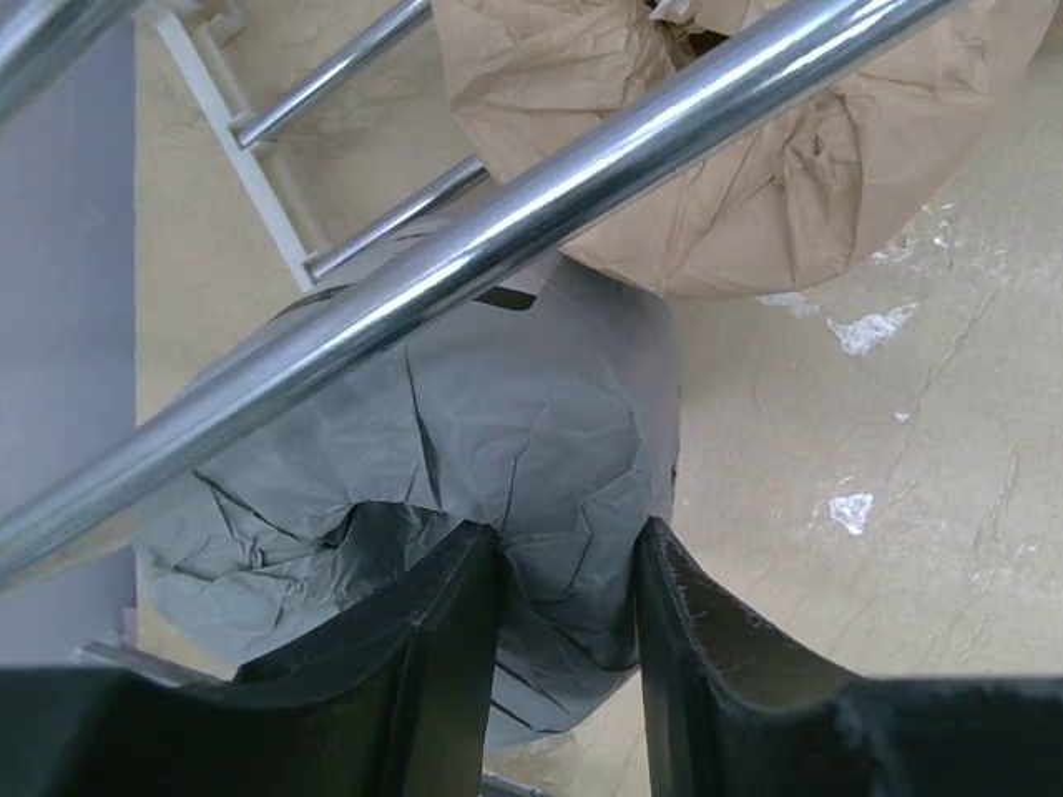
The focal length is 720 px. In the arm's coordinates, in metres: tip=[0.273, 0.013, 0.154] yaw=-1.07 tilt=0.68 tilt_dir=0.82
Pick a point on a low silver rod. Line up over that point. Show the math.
Low silver rod: at (246, 405)
Going straight down, the gripper lands at: (570, 520)
Gap right in the image ≈ -0.042 m
Gap up in the image ≈ 0.029 m
Image right, in the arm's axes = (cos(yaw), sin(yaw)) = (cos(-1.07), sin(-1.07)) = (0.480, -0.877)
Image up, in the arm's axes = (-sin(yaw), cos(yaw)) = (0.877, 0.480)
Move = gap right · image right + gap up · image up = -0.042 · (0.480, -0.877) + 0.029 · (0.877, 0.480) = (0.005, 0.051) m
Goal = tip + move = (0.273, 0.013) + (0.005, 0.051) = (0.278, 0.064) m
Distance to move = √(0.005² + 0.051²) = 0.051 m
Lined up before moving (within 0.02 m)? 0.051 ≥ 0.02, so no
